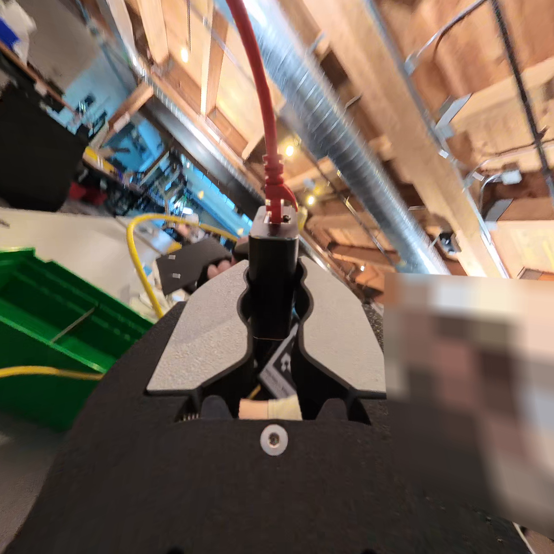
How far away from the viewer does the spot at (64, 309) sit?
A) 0.67 m
B) 0.44 m
=> B
Say the depth of the spot at (479, 58).
A) 4.44 m
B) 1.85 m
C) 1.19 m
D) 2.86 m
=> B
How far away from the viewer does the spot at (12, 466) sit?
A) 0.12 m
B) 0.25 m
C) 0.17 m
=> B
I want to know how far the spot at (218, 77) is from the camera.
A) 6.56 m
B) 4.29 m
=> B
I need to know: is the spot at (207, 290) over 0.16 m from the camera?
A) Yes
B) No
=> B
